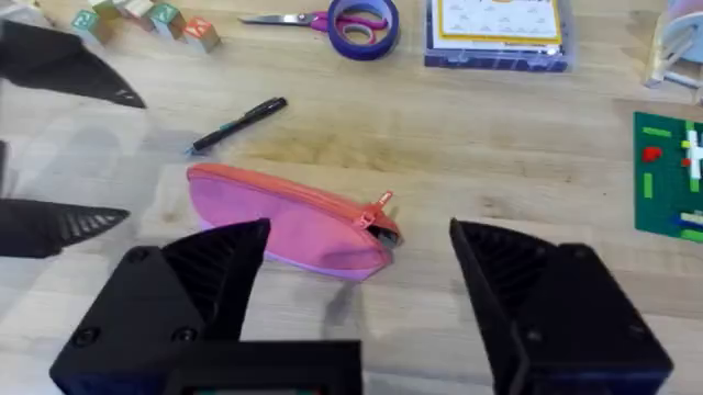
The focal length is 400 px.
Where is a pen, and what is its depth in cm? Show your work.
Position in the image: (277, 103)
Opposite edges: (185, 152), (285, 98)
Size in pixels = sqrt((285 - 185)^2 + (152 - 98)^2) = 114 px
Physical size ≈ 14.1 cm
Depth = focal length * physical size / size in pixels = 400 * 14.1 / 114 = 49.5 cm
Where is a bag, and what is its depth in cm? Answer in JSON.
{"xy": [335, 235], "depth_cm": 38.8}
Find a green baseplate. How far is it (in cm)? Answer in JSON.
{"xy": [667, 192], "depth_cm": 47.5}
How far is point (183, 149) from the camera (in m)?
0.503
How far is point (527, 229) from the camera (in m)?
0.465
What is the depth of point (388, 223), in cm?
39.0
